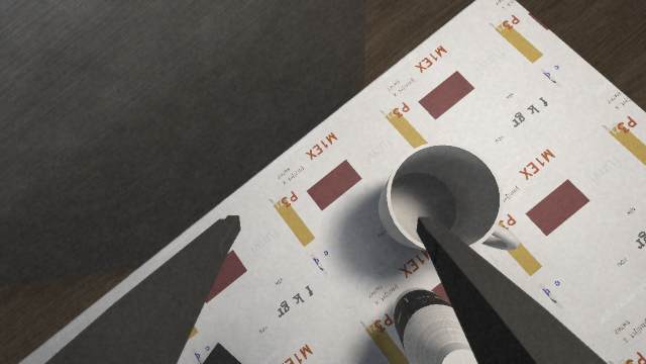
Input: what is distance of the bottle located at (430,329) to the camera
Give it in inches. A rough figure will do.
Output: 9 inches.
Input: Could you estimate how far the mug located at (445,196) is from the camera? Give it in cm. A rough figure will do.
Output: 35 centimetres.
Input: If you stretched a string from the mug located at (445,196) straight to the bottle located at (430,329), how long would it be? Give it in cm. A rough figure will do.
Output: 17 centimetres.
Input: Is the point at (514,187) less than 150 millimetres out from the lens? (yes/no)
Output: No.
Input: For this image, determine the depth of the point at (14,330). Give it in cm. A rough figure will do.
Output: 129 centimetres.
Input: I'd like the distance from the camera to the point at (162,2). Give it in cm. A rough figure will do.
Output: 41 centimetres.
